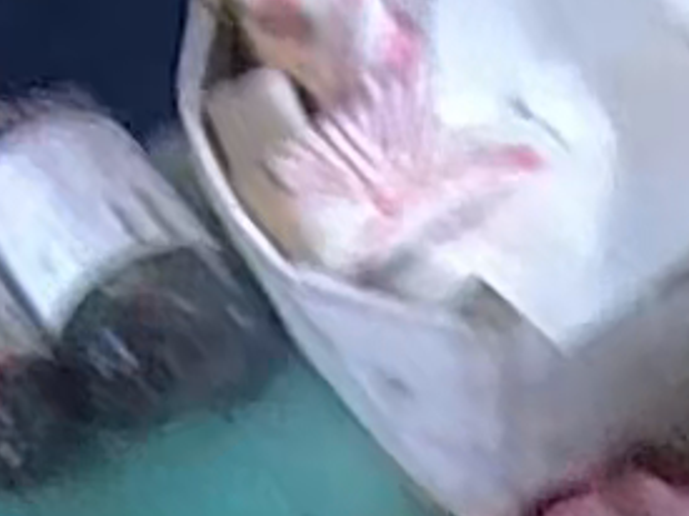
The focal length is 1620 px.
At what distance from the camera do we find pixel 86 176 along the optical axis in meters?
0.820

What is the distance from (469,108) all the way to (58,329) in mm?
227

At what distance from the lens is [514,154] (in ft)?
2.457

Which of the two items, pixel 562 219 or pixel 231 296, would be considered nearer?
pixel 562 219

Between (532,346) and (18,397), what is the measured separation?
251 mm

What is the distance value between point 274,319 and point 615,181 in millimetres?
194

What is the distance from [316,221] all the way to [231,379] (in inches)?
4.16

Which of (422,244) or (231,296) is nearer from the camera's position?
(422,244)

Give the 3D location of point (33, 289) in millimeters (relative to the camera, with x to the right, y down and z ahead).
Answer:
(-153, 16, 813)

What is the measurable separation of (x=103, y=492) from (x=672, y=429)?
10.99 inches

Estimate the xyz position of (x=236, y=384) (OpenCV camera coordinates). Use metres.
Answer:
(-0.053, 0.063, 0.809)

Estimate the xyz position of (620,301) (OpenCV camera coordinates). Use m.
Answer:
(0.115, 0.018, 0.673)

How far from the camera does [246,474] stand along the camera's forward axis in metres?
0.797

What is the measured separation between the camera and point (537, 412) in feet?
2.315

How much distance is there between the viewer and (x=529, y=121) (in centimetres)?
76.3

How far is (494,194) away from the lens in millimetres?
735

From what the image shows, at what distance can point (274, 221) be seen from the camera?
0.755 metres

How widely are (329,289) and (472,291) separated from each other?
0.207 feet

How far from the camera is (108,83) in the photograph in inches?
48.37

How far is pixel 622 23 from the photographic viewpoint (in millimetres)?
785
